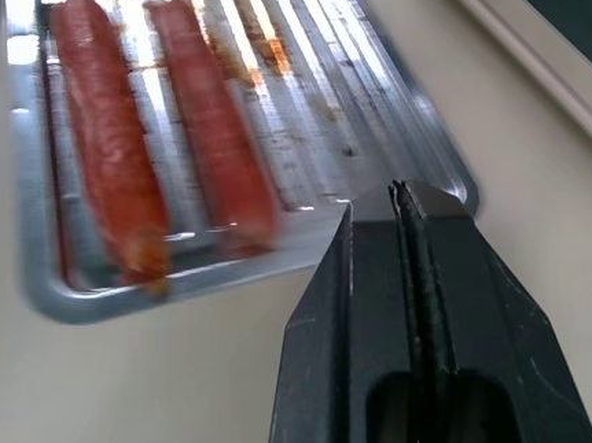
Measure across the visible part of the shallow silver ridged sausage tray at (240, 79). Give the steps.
Real span ≈ 16.5 cm
Edge pixels: (12, 95), (404, 68)
Apparent span = √((404 - 12)² + (95 - 68)²) = 393 px
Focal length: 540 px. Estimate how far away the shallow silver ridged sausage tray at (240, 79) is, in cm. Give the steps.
Distance = focal length × real span / apparent span = 540 × 16.5 / 393 = 22.7 cm
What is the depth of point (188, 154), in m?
0.200
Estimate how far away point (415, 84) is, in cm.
26.4
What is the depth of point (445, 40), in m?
0.326
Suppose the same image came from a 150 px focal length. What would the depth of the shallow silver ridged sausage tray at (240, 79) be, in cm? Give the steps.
Distance = focal length × real span / apparent span = 150 × 16.5 / 393 = 6.3 cm
